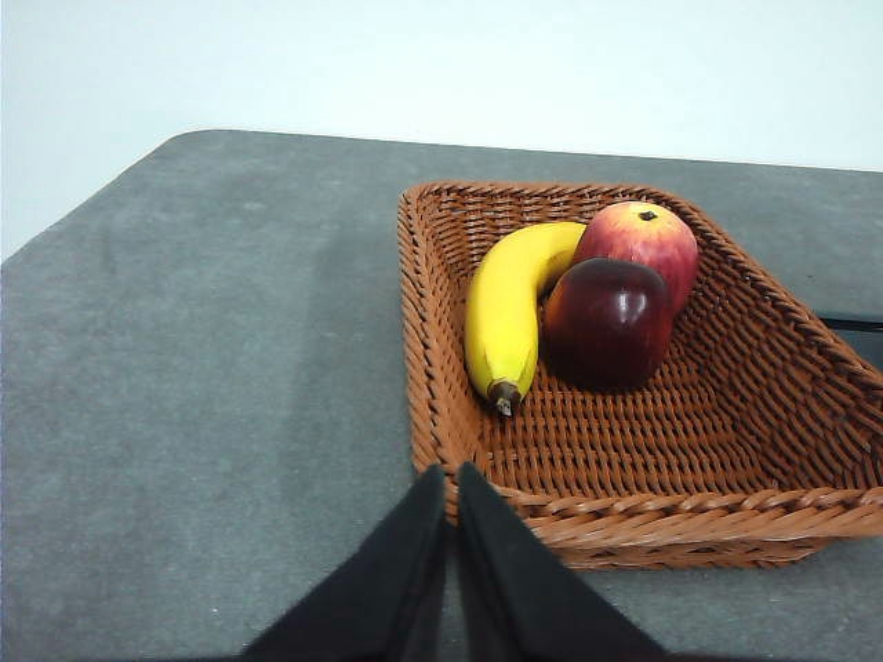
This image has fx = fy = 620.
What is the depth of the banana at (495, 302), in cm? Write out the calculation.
True span ≈ 3.9 cm
Edge pixels: (468, 293), (539, 318)
Span in the image = √((539 - 468)² + (318 - 293)²) = 75 px
Depth = focal length · true span / span in the image = 620 · 3.9 / 75 = 32.2 cm
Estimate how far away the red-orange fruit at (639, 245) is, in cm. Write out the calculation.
True span ≈ 6.6 cm
Edge pixels: (592, 219), (696, 277)
Span in the image = √((696 - 592)² + (277 - 219)²) = 119 px
Depth = focal length · true span / span in the image = 620 · 6.6 / 119 = 34.4 cm
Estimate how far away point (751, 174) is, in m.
0.69
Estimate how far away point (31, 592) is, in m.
0.22
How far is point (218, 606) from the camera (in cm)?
22.5
